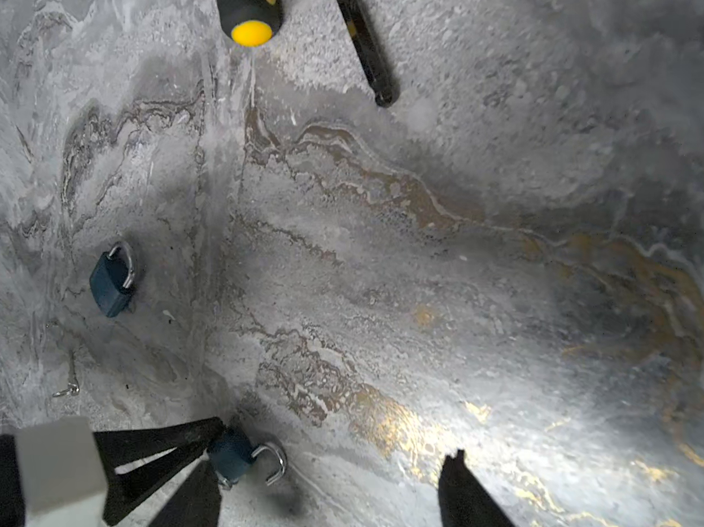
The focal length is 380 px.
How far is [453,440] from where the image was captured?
155 mm

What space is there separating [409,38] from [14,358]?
0.579 metres

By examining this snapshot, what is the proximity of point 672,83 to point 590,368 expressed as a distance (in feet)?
0.267

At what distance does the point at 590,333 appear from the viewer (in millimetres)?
127

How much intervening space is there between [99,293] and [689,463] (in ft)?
1.105

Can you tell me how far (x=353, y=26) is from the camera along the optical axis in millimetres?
153

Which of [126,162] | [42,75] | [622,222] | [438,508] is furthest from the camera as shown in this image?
[42,75]

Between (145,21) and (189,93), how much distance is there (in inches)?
2.64

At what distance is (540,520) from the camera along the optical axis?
5.51 inches

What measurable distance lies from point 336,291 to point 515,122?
0.097 meters

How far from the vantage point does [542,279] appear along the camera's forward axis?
13.3 cm

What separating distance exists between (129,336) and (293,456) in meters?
0.175

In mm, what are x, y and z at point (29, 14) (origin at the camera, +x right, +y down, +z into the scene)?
(-304, -220, 339)

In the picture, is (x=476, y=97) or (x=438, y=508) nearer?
(x=476, y=97)

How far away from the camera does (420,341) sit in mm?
159

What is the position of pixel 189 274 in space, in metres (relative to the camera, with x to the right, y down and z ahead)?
(-0.107, 0.007, 0.241)

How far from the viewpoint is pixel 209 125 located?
218mm

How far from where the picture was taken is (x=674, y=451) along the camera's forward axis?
11.8 centimetres

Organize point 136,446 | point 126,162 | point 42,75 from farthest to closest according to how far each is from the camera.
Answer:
1. point 42,75
2. point 126,162
3. point 136,446

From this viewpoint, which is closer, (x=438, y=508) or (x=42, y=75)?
(x=438, y=508)

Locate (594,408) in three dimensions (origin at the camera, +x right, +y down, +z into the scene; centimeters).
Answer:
(7.8, 4.4, 12.8)

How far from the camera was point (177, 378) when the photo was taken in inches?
10.20

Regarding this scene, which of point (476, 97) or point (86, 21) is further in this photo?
point (86, 21)
